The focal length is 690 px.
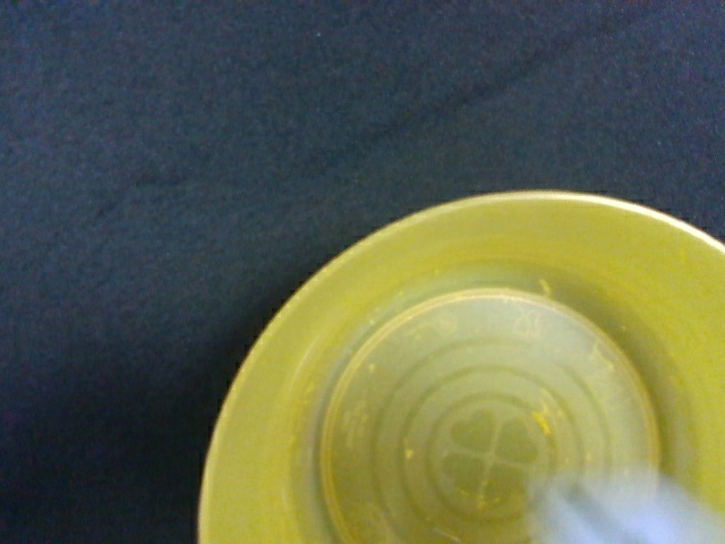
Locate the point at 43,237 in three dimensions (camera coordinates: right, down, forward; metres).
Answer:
(-0.080, -0.009, 0.173)

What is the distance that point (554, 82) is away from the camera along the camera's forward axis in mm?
173

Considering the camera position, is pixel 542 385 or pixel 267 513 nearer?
pixel 267 513

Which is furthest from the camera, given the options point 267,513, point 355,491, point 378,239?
point 355,491

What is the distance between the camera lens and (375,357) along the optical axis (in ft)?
0.564

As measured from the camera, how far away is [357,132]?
17.3 cm

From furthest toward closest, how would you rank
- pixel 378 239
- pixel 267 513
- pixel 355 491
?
pixel 355 491, pixel 267 513, pixel 378 239

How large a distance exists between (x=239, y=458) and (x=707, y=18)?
153 mm

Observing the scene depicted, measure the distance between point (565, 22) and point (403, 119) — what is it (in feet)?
0.154

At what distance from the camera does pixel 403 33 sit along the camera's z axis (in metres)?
0.173

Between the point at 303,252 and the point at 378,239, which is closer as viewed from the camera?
the point at 378,239

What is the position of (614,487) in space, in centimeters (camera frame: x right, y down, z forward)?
(6.2, 5.3, 17.2)

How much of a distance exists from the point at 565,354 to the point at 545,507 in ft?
0.125

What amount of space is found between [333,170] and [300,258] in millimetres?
24

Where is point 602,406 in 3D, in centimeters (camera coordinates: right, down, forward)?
(5.9, 3.3, 17.2)

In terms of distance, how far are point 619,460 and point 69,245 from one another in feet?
0.480

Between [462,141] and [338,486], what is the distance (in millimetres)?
92

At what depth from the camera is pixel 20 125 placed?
17.3cm

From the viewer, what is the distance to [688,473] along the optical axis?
167 mm

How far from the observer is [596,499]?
17.2 cm

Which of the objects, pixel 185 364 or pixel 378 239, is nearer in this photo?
pixel 378 239

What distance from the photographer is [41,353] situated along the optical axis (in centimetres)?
17.3

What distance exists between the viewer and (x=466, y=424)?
17.2 centimetres
